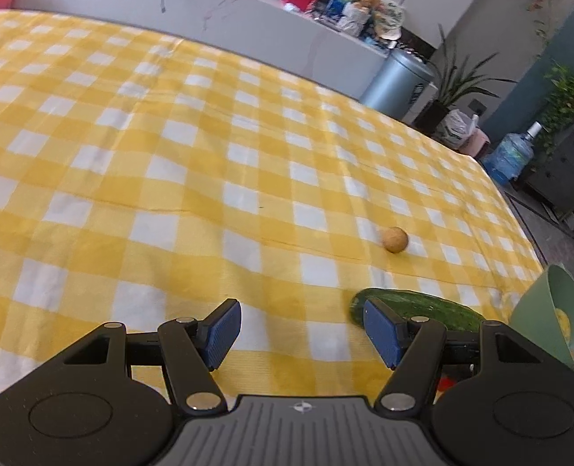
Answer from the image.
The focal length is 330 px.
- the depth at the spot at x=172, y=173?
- 23.7 cm.
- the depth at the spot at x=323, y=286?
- 23.7 cm.
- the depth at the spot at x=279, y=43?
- 141.2 cm.
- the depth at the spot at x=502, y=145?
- 201.0 cm.
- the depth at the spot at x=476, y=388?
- 5.8 cm.
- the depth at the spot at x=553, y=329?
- 21.5 cm.
